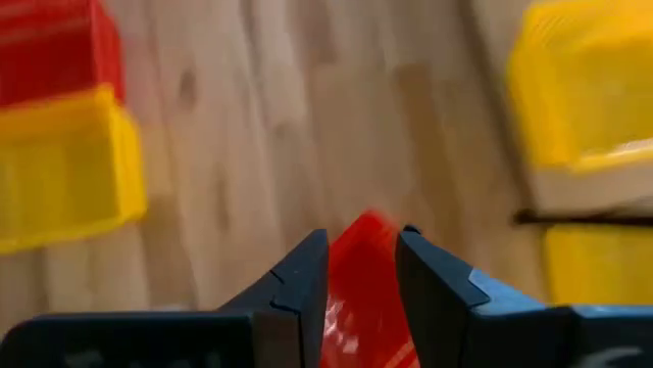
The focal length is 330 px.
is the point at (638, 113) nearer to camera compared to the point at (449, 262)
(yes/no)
No
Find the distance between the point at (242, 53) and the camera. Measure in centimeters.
31.9 centimetres, roughly.
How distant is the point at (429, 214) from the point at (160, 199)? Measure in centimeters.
My estimate is 24.4 centimetres.
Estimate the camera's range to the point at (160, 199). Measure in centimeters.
Roughly 30.2 centimetres.
